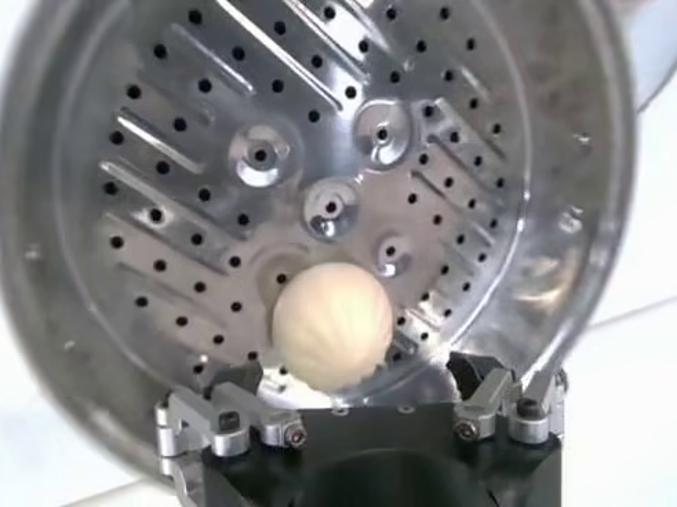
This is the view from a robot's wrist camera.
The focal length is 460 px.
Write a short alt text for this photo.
A robot gripper reaches toward a pale bun in a shiny metal steamer.

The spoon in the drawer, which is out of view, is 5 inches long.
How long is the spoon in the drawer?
5 inches

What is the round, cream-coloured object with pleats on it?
A steamed bun

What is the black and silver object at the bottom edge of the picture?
It is a robot gripper.

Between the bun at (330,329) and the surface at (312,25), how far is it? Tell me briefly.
Around 6.0 in, point to point.

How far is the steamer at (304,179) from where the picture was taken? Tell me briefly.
About 9.8 in.

